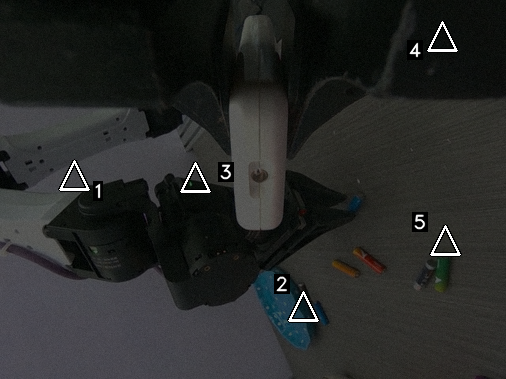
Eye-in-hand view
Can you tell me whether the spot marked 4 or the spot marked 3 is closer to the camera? The spot marked 4.
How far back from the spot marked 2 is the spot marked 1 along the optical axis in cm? Approx. 17.8 centimetres.
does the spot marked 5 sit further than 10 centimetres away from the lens Yes.
